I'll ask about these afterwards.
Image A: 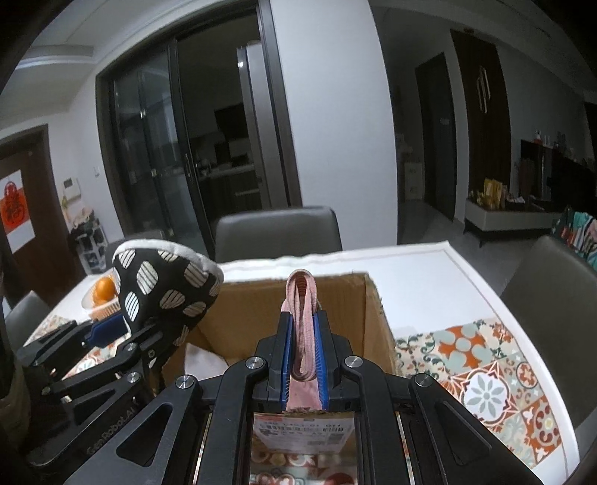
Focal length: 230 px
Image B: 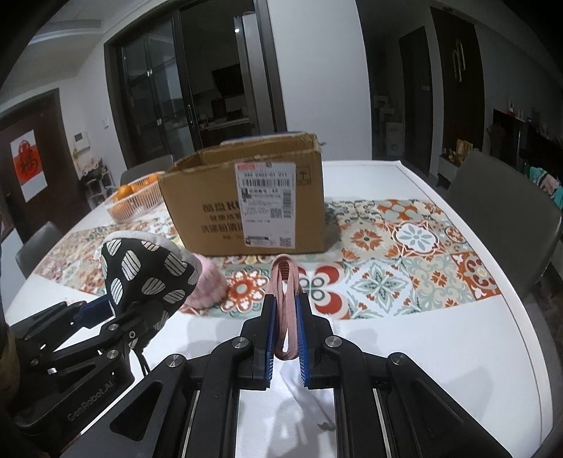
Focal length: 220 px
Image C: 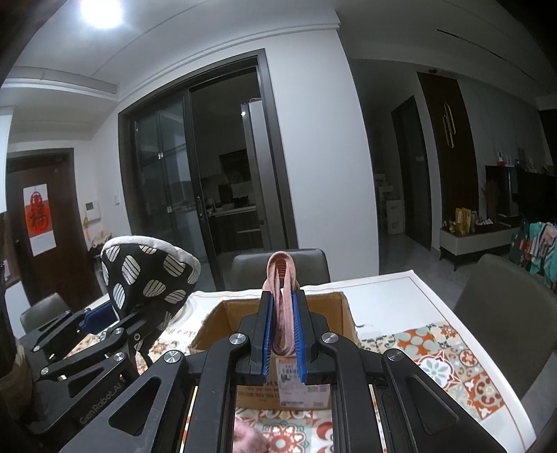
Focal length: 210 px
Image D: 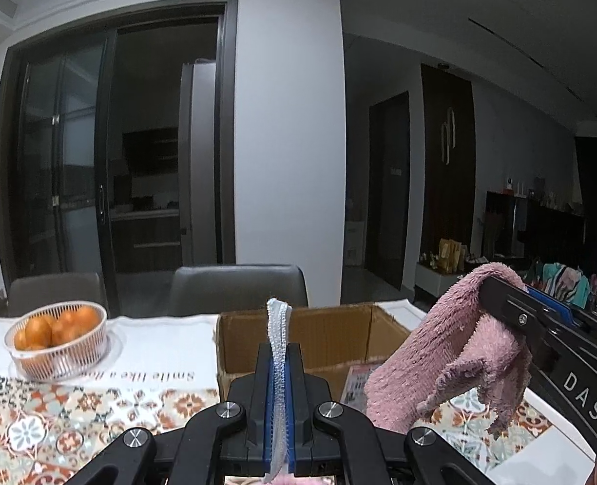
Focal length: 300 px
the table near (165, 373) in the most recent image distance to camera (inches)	18.2
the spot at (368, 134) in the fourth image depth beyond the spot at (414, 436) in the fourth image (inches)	140.1
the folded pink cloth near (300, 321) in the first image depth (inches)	4.5
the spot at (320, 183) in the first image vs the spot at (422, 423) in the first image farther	spot at (320, 183) in the first image
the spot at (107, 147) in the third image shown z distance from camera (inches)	59.6
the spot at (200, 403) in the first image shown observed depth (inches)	2.4
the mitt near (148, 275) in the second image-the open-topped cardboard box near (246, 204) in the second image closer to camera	mitt
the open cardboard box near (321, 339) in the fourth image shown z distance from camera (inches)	16.7
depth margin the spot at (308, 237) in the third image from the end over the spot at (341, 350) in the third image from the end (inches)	9.2
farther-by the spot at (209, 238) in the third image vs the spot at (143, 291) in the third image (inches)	63.0
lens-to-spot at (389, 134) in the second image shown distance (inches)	111.3
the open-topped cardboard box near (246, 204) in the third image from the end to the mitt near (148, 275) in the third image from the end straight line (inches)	7.0
